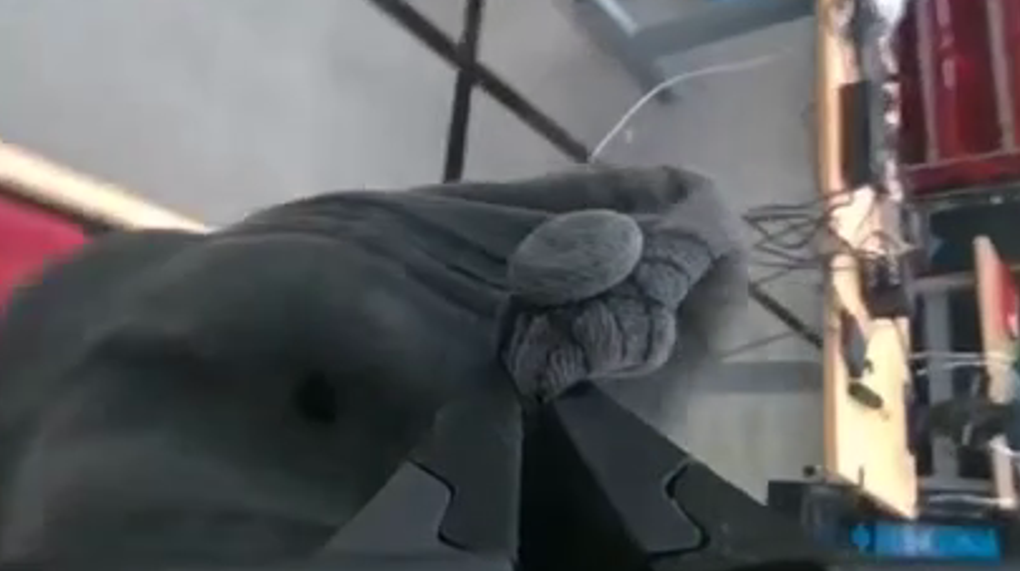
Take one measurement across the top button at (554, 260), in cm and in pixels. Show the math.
True size ≈ 1.8 cm
Endpoints: (506, 273), (643, 239)
Size in pixels = √((643 − 506)² + (273 − 239)²) = 141 px
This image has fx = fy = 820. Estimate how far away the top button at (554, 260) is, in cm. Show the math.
Distance = focal length × true size / size in pixels = 820 × 1.8 / 141 = 10.5 cm
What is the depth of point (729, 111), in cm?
375.9
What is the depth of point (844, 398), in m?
1.849
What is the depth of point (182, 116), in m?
1.546
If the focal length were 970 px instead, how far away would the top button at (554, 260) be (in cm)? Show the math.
Distance = focal length × true size / size in pixels = 970 × 1.8 / 141 = 12.4 cm
